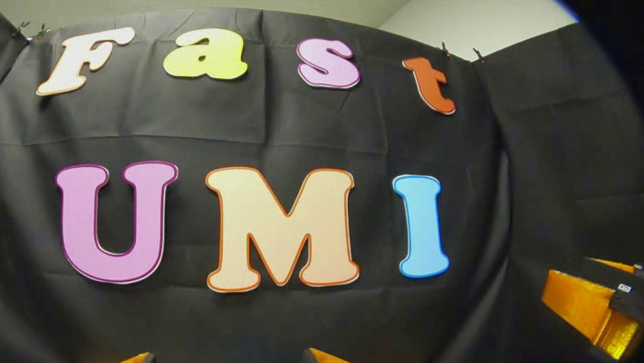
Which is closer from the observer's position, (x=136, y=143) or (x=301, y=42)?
(x=136, y=143)

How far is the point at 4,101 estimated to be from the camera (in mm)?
480

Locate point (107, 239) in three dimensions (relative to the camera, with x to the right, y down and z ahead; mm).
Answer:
(-454, 128, 482)

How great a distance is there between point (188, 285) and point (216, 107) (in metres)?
0.49

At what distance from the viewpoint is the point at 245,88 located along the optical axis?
72.9cm

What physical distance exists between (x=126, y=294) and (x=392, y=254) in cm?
61.7

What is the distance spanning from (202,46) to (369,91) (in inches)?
20.29

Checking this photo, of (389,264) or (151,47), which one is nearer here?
(389,264)

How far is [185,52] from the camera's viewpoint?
73.4 cm

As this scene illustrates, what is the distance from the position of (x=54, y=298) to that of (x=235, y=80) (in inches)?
31.31

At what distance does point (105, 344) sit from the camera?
41.2 cm

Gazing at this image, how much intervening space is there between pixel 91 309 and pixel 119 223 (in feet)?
0.80

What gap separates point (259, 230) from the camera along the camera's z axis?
58.5cm

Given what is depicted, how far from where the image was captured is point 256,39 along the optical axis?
814mm

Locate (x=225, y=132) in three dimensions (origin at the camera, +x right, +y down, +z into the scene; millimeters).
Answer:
(-221, -137, 659)

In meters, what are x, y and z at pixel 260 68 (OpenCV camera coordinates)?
(-0.150, -0.373, 0.769)

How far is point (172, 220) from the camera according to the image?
0.54m

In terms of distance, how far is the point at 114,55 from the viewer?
0.67 metres

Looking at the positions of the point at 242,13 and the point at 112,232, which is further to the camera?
the point at 242,13

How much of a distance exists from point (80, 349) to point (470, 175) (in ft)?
3.89

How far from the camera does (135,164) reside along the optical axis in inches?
21.29
